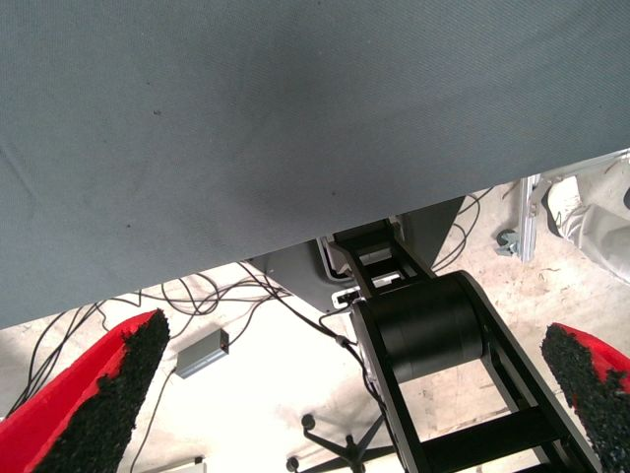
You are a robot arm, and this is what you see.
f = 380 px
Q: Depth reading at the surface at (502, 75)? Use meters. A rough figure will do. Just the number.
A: 0.19
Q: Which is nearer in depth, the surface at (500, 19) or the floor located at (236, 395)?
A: surface at (500, 19)
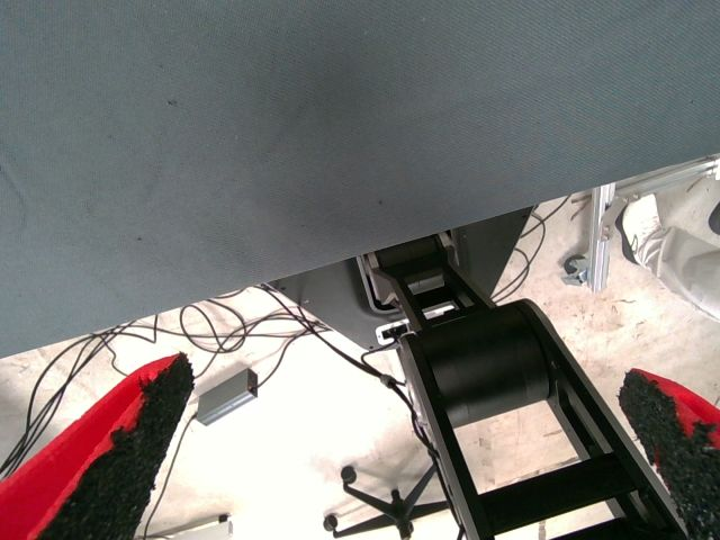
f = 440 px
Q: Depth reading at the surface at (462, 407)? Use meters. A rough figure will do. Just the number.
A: 0.48
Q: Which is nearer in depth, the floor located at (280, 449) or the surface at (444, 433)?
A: surface at (444, 433)
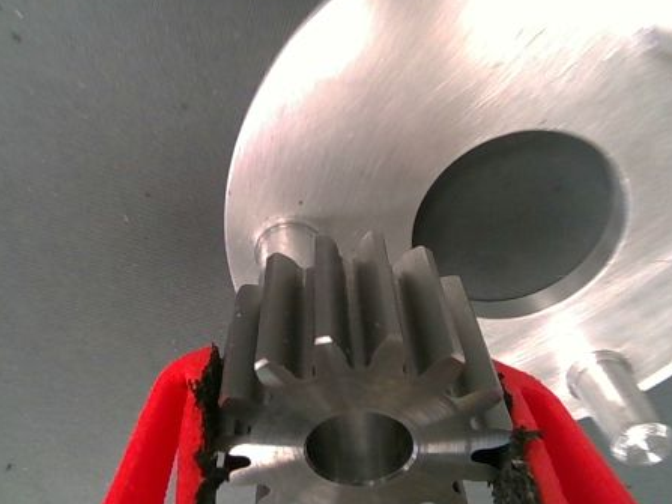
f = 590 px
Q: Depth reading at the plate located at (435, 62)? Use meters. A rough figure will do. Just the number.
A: 0.12
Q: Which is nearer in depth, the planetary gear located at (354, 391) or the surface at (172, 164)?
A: planetary gear located at (354, 391)
